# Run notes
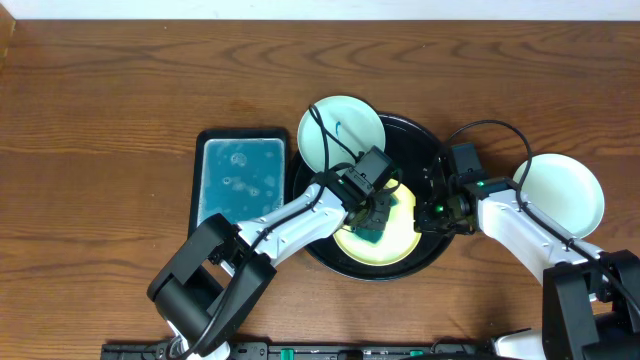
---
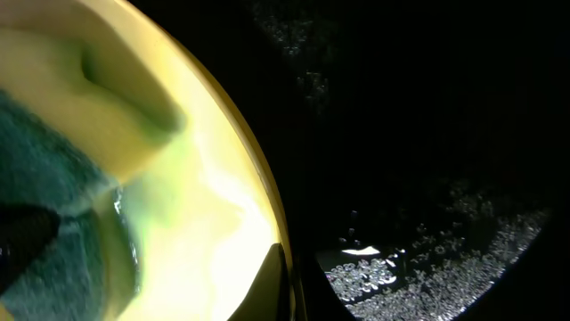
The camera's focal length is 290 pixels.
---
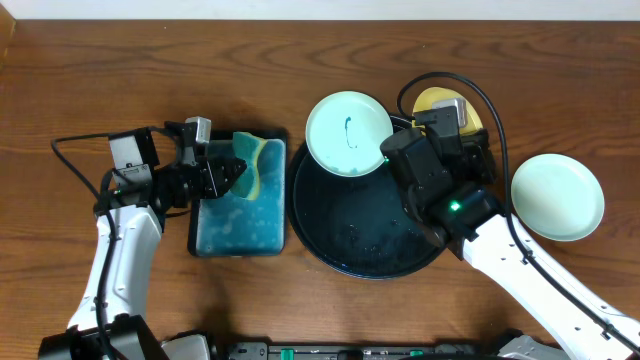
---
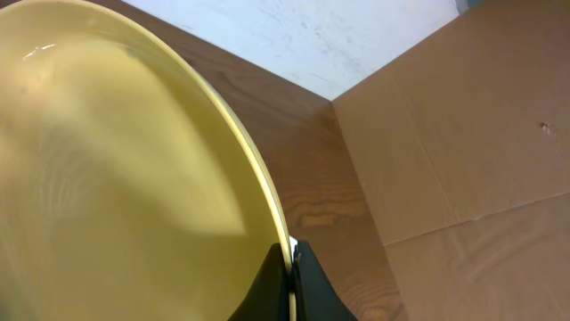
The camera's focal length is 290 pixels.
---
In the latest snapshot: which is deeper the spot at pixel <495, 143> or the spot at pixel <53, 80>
spot at pixel <495, 143>

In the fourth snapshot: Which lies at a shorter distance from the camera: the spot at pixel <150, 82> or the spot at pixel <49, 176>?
spot at pixel <150, 82>

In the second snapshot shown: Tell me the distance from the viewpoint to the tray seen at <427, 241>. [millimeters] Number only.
88

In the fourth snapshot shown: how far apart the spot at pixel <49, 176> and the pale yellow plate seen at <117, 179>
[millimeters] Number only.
39

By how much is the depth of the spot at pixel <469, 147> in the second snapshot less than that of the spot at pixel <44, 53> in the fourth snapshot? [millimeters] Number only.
35

